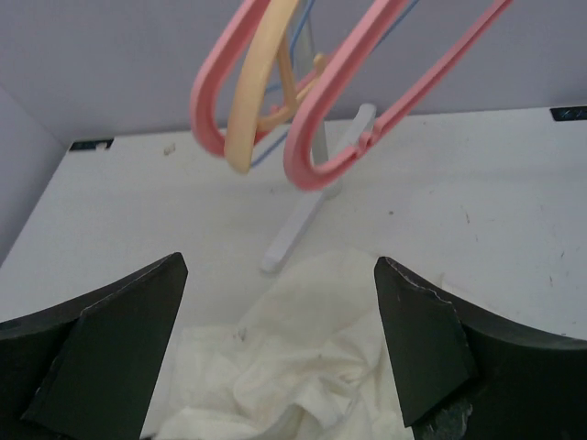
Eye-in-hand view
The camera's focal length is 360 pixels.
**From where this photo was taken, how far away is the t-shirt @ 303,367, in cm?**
43.5 cm, roughly.

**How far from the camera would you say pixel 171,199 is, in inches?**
26.7 in.

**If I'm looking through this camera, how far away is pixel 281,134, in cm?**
71.0 cm, roughly.

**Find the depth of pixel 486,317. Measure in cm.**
Depth: 8.9 cm.

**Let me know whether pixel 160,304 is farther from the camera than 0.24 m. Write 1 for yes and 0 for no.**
0

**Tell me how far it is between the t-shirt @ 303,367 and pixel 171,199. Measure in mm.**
Roughly 409 mm.

